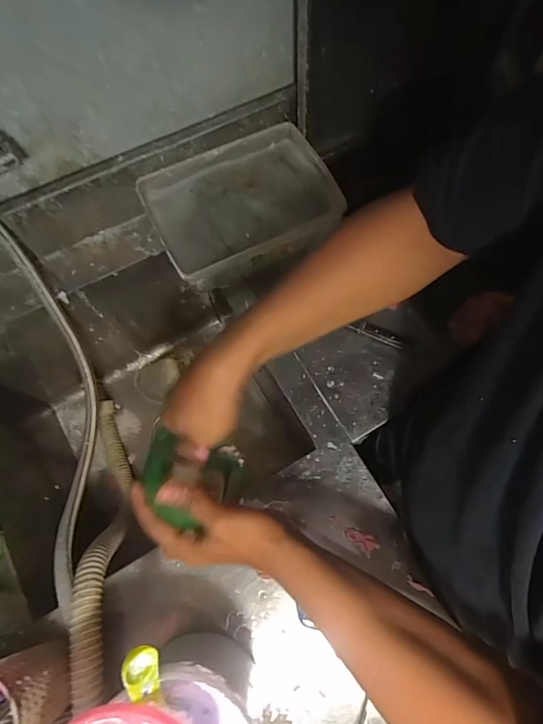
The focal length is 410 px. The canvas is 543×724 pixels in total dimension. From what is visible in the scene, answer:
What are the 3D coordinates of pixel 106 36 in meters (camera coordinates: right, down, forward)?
(-0.187, -0.374, 0.499)

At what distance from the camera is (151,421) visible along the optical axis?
88.5 cm

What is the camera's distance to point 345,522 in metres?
0.518

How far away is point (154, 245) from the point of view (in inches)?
26.25

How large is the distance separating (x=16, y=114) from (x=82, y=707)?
67.0 centimetres

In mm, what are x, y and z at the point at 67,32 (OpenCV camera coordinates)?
(-222, -363, 482)

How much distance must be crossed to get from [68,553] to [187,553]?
243 millimetres

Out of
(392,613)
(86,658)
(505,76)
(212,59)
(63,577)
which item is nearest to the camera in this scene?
(392,613)

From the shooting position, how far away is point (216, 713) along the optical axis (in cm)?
40.2

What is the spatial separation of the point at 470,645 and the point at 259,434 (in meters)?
0.571

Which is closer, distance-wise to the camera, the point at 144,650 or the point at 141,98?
the point at 144,650

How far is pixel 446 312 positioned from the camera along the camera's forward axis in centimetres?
62.6

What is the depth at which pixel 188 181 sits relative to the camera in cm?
65.0

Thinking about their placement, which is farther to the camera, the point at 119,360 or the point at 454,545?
the point at 119,360

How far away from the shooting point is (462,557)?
334mm

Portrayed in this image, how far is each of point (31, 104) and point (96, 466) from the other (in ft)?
2.007

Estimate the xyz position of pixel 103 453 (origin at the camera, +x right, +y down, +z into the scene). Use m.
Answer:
(-0.330, 0.183, 0.834)

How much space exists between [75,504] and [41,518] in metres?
0.203

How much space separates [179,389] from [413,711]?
1.013 ft

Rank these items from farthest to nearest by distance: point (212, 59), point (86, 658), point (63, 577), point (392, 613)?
point (212, 59) > point (63, 577) > point (86, 658) > point (392, 613)

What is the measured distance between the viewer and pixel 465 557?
0.330 metres

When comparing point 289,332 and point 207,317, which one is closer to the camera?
point 289,332

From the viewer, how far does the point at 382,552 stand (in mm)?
502
